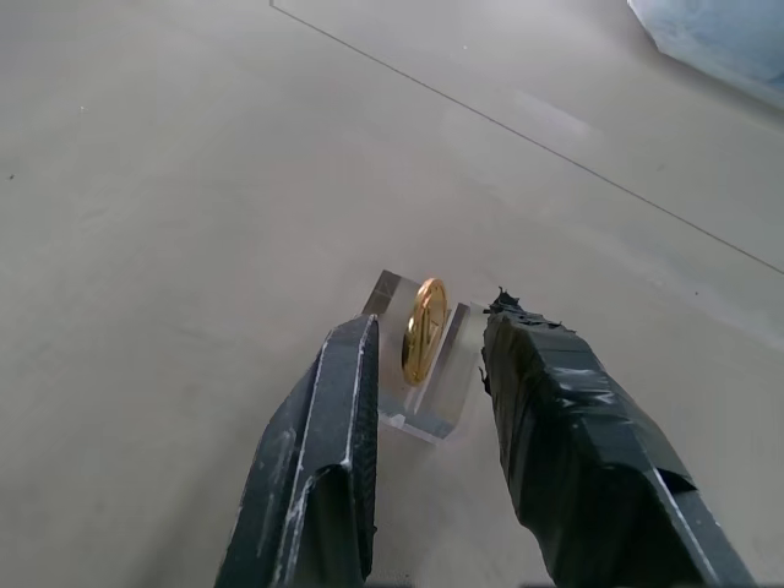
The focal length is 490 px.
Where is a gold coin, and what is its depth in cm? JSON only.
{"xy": [424, 328], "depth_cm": 11.7}
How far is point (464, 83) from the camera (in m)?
0.187
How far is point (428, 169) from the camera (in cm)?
16.1
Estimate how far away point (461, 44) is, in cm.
19.9
